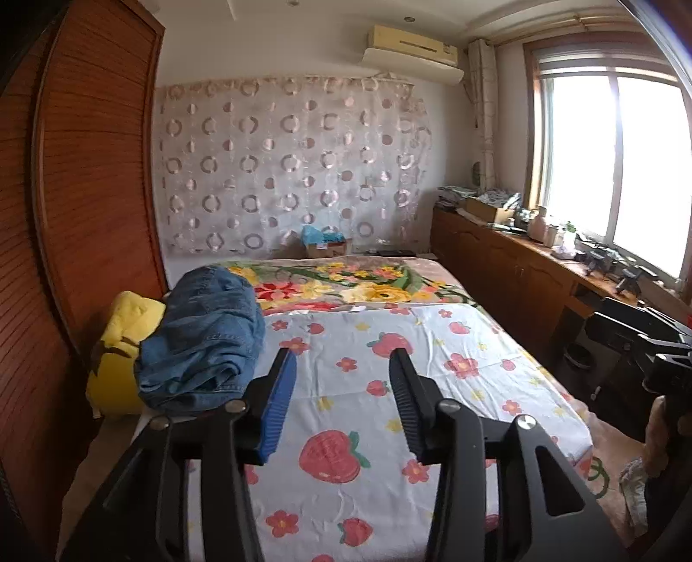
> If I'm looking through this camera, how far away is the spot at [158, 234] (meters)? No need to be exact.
Its depth is about 1.06 m.
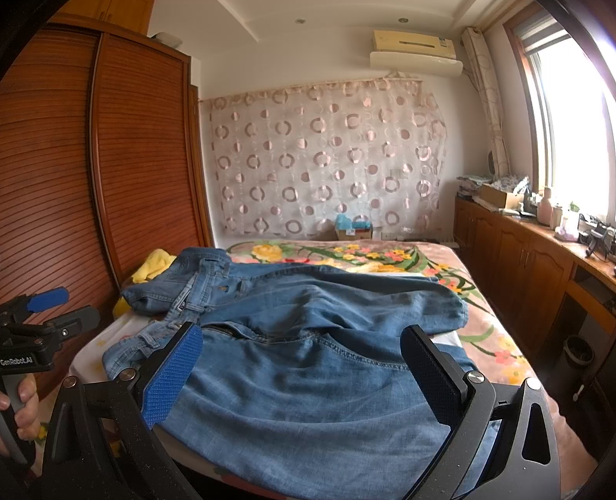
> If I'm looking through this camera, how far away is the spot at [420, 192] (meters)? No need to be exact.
Its depth is about 1.96 m.
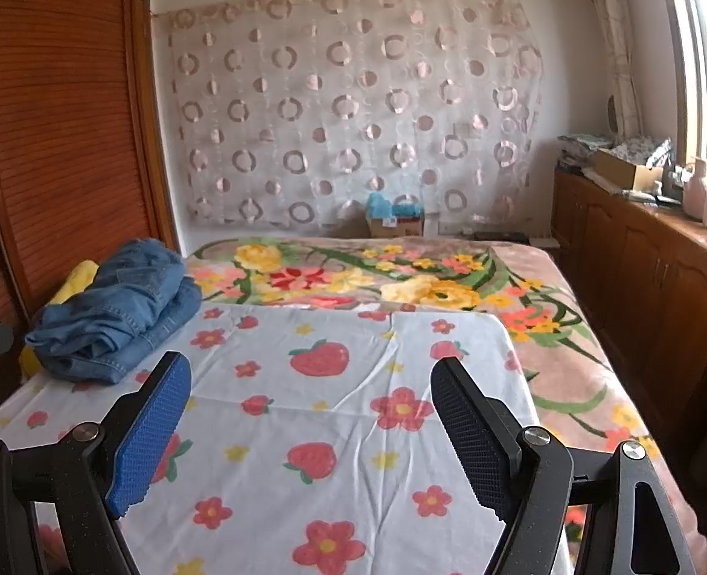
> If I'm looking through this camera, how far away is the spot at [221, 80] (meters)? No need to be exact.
Its depth is about 1.86 m.
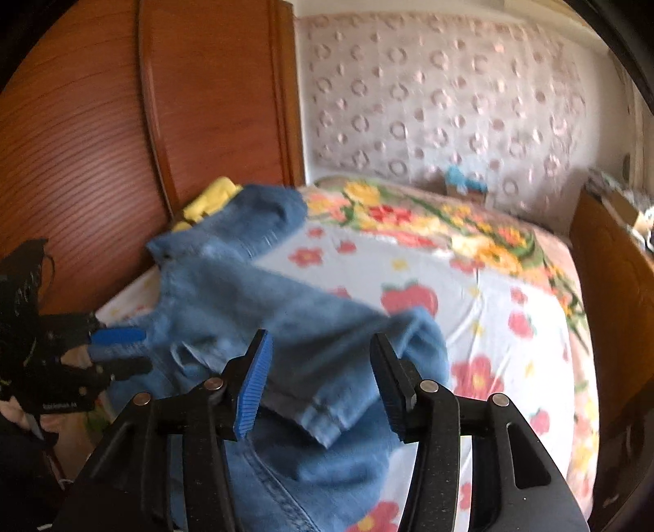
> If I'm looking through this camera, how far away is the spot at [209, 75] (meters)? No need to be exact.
Its depth is about 0.69 m.
